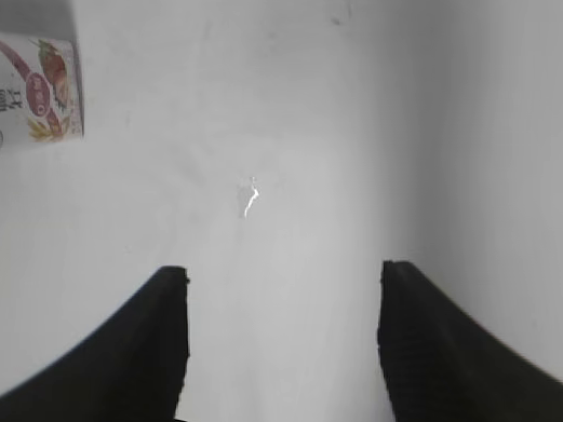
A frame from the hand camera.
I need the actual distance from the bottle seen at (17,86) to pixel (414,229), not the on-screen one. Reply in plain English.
Between the bottle seen at (17,86) and pixel (414,229), the distance is 8.5 in.

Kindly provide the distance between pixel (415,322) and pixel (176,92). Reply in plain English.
The estimated distance from pixel (176,92) to pixel (415,322) is 9.3 in.

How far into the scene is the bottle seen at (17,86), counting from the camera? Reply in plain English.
Along the camera's viewing axis, the bottle seen at (17,86) is 9.5 in out.

